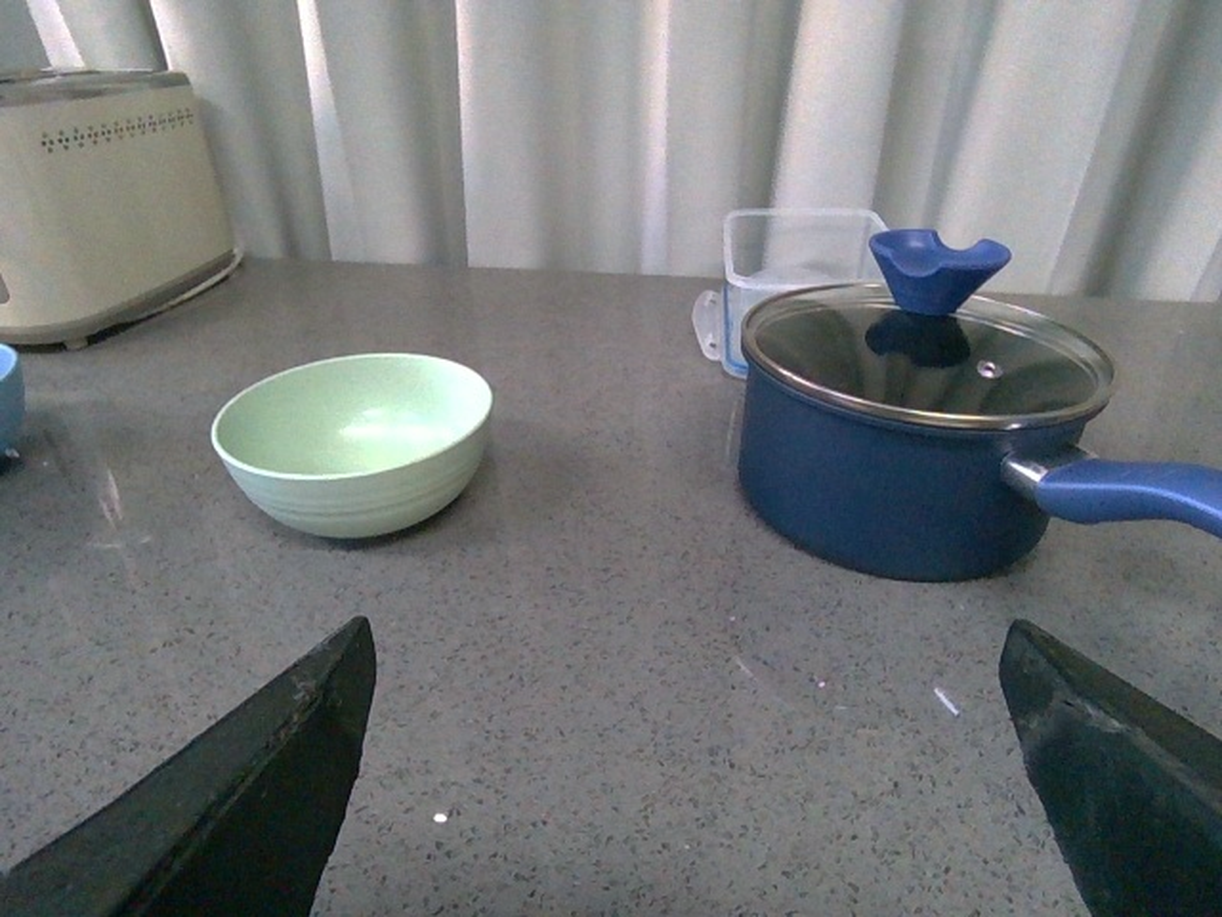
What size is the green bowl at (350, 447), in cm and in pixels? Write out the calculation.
True size ≈ 12.3 cm
Edge pixels: (214, 446), (484, 446)
Size in the image = 484 − 214 = 270 px
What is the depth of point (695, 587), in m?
0.352
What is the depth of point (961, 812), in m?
0.251
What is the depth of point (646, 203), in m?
0.743
